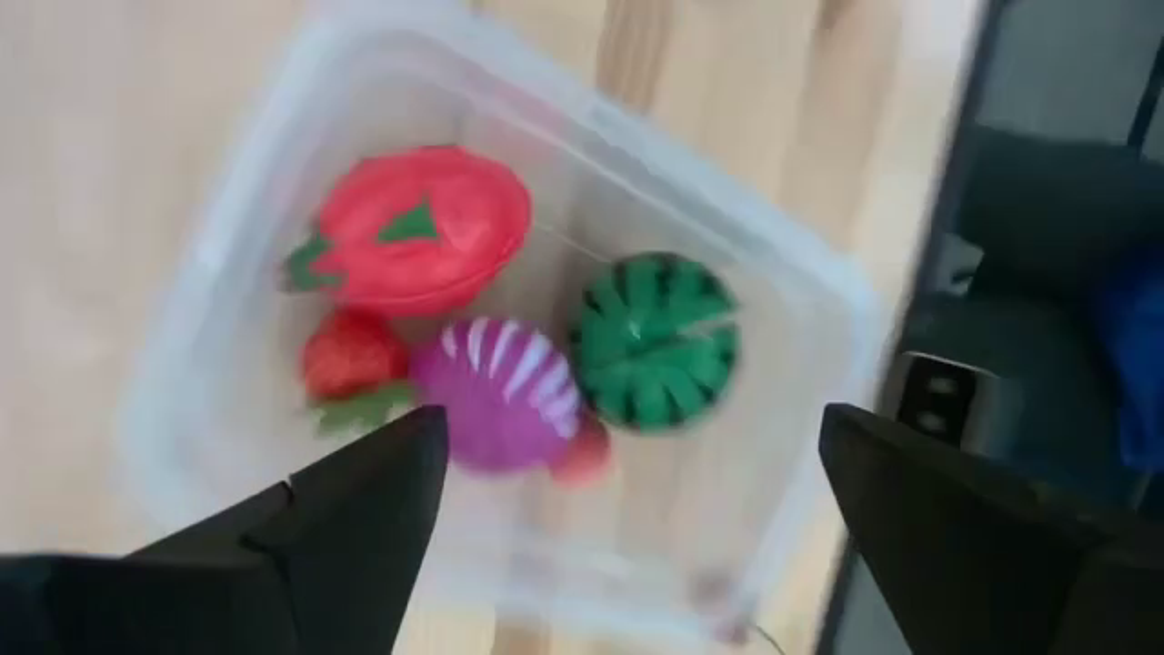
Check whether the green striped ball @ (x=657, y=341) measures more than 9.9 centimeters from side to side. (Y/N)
N
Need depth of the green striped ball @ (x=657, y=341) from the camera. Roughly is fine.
0.19 meters
